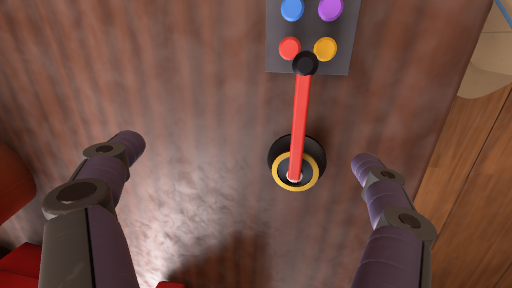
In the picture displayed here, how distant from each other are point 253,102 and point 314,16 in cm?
14.3

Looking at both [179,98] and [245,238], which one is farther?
[245,238]

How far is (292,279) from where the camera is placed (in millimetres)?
515

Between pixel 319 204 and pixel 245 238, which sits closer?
pixel 319 204

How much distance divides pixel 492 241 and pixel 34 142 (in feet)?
6.400

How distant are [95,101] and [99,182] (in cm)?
42.9

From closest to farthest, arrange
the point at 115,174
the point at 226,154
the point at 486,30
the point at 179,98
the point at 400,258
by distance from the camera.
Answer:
the point at 400,258, the point at 115,174, the point at 179,98, the point at 226,154, the point at 486,30

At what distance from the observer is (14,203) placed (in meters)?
0.532

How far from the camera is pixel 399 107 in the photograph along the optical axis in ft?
1.024

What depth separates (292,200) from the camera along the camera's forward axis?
1.378ft

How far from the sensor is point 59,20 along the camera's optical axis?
1.213 feet

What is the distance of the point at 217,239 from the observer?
1.685 feet

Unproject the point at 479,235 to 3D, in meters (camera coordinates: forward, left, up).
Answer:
(1.187, -1.184, -0.485)

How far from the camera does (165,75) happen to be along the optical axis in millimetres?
369

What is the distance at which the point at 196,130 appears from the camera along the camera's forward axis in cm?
40.1

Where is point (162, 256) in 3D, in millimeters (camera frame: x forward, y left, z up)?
(590, 246, -296)

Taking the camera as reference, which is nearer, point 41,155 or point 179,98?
point 179,98

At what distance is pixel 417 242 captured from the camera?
74mm

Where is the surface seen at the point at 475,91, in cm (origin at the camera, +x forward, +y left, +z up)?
(75.5, -73.9, 17.7)

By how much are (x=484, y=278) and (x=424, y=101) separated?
1.694m

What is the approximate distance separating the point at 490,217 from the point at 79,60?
5.728 ft

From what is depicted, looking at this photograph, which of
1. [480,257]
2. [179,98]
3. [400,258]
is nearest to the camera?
[400,258]

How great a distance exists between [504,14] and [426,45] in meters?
0.401
